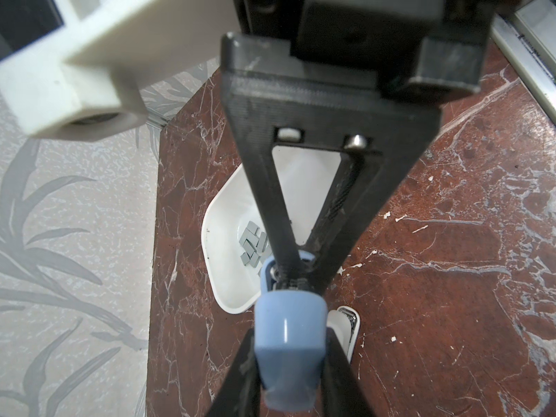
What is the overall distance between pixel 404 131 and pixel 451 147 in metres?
0.211

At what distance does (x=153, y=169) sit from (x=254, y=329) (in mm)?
758

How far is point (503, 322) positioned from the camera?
17.8 centimetres

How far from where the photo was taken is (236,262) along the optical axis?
0.374 m

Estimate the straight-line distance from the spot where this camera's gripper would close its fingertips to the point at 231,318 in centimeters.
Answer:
32.0

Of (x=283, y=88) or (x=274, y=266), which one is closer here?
(x=283, y=88)

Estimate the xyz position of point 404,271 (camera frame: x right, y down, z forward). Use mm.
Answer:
(130, 60, 232)

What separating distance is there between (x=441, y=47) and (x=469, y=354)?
0.777ft

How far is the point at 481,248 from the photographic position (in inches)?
7.68

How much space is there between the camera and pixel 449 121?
0.231 m

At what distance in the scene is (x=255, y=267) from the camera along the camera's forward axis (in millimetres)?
363

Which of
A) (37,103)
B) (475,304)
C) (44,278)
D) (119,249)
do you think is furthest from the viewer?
(119,249)

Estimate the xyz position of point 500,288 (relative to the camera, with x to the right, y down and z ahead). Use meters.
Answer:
(0.185, 0.062, 0.182)

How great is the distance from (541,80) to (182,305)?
1.909 feet

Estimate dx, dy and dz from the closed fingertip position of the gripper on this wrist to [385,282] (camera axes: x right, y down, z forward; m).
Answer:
(0.110, 0.023, 0.147)

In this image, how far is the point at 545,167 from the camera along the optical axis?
0.178m

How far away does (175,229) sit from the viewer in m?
0.562

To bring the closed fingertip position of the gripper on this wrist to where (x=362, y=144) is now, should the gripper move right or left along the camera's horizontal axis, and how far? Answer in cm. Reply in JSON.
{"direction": "right", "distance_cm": 2.2}

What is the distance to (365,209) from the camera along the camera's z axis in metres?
0.083

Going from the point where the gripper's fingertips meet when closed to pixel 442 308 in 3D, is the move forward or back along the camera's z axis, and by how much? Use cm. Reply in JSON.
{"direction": "forward", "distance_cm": 11.1}

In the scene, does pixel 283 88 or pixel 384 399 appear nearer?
pixel 283 88

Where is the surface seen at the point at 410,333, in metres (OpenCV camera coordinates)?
(0.128, 0.112, 0.218)

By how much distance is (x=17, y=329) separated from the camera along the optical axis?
17.37 inches

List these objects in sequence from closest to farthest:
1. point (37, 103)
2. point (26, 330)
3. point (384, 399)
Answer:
point (37, 103) → point (384, 399) → point (26, 330)

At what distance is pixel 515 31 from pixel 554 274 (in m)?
0.212

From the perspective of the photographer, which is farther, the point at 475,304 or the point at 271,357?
the point at 475,304
